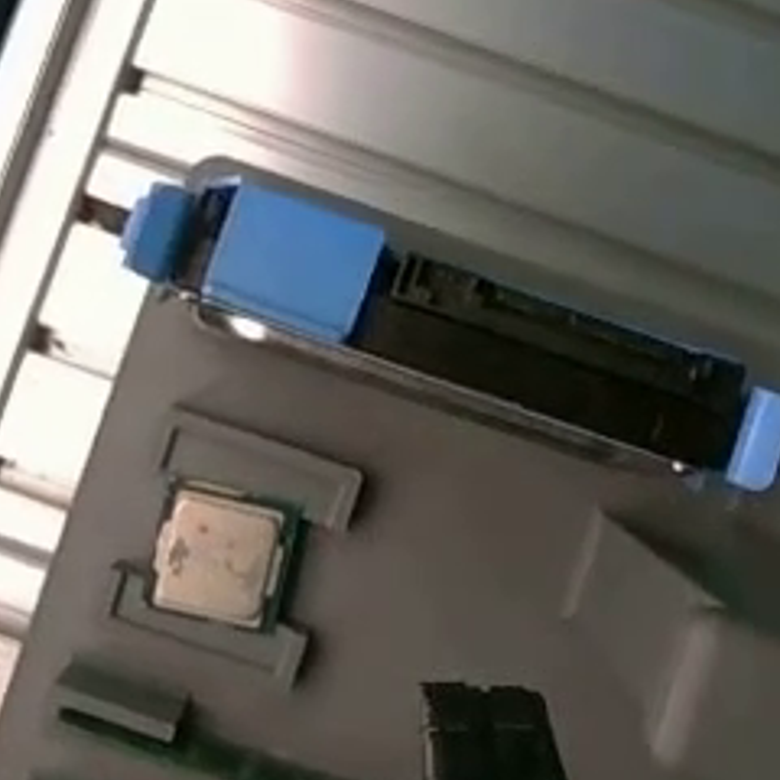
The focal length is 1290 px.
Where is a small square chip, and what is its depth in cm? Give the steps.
Pixel: (212, 563)
Opposite edges: (156, 540), (279, 571)
Apparent size = √((279 - 156)² + (571 - 540)²) = 127 px
True size ≈ 3.5 cm
Depth = focal length · true size / apparent size = 1290 · 3.5 / 127 = 35.6 cm
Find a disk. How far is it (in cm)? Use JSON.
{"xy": [489, 349], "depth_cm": 21.9}
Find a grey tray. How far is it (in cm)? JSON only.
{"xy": [424, 563], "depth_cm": 36.4}
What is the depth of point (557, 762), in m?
0.139
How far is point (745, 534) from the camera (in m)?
0.368
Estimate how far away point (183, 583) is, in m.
0.351
